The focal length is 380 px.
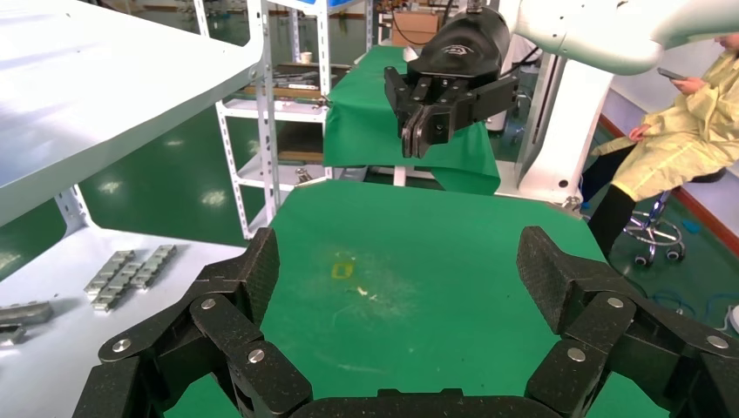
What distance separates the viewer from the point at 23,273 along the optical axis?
0.707 metres

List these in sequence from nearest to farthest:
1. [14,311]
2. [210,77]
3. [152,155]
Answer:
[210,77]
[14,311]
[152,155]

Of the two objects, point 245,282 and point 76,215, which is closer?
point 245,282

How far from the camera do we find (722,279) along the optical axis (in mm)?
1957

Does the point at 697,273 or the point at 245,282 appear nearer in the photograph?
the point at 245,282

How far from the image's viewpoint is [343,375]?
17.59 inches

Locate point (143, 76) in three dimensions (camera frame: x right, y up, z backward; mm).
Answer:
(-286, 173, -474)

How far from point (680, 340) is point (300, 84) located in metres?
1.651

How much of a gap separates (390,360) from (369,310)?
0.276 ft

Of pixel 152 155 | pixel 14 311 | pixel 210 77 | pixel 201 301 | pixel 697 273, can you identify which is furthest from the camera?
pixel 152 155

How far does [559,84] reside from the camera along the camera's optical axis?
5.384 ft

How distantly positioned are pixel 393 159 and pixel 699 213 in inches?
87.84

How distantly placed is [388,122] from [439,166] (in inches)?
9.83

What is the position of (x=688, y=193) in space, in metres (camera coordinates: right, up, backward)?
(2.113, 0.132, -2.492)

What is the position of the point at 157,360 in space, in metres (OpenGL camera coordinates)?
(-0.053, -0.037, -0.094)

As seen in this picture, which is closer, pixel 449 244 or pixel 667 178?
pixel 449 244

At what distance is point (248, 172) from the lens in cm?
180.6

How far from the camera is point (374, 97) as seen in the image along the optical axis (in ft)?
4.478

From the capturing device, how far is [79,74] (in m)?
0.457

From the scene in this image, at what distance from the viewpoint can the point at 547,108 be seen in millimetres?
1689

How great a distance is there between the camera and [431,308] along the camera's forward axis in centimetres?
54.4

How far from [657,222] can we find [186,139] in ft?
10.538

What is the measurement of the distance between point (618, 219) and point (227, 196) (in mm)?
2074
